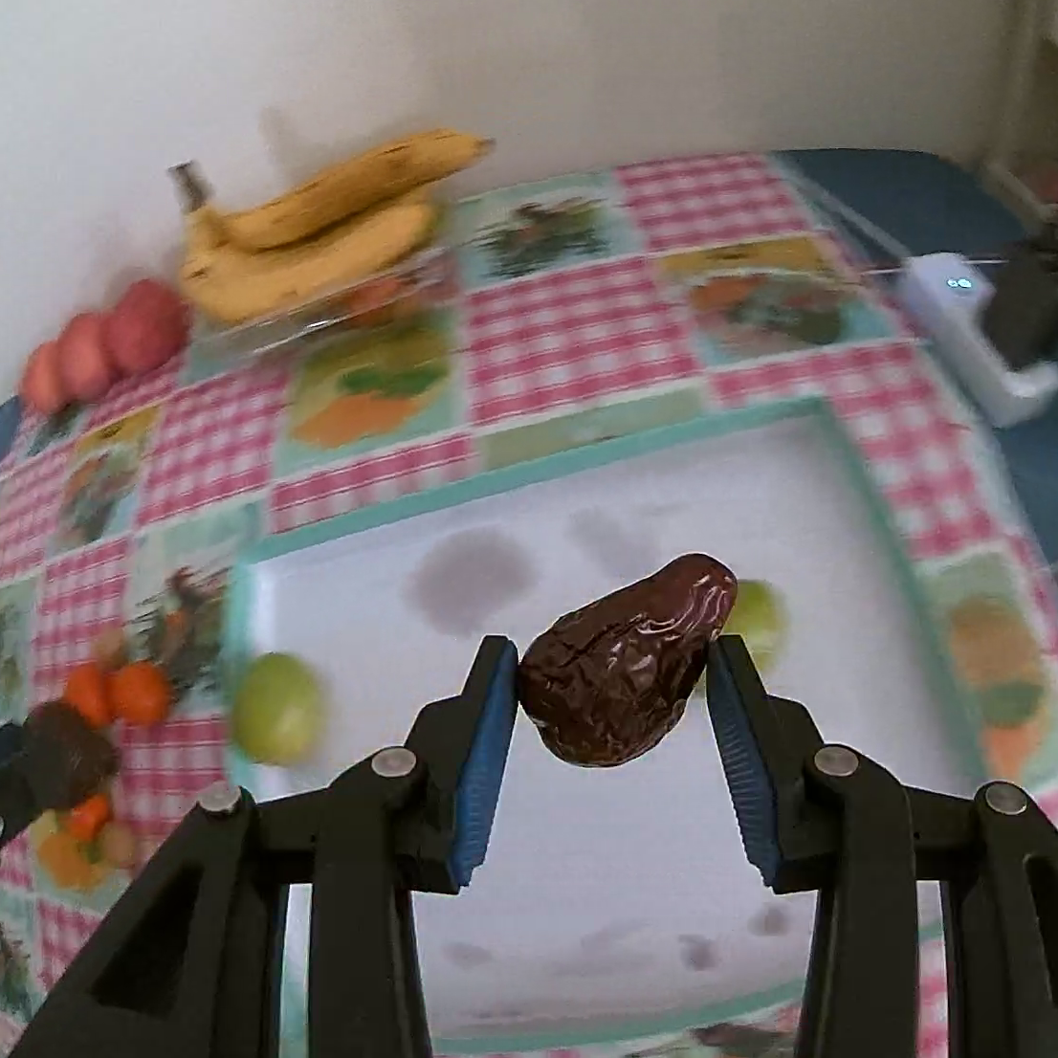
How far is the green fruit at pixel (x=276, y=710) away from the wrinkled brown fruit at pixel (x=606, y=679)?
~0.172 m
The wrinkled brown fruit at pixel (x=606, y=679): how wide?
~0.030 m
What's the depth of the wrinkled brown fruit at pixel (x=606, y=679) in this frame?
~0.108 m
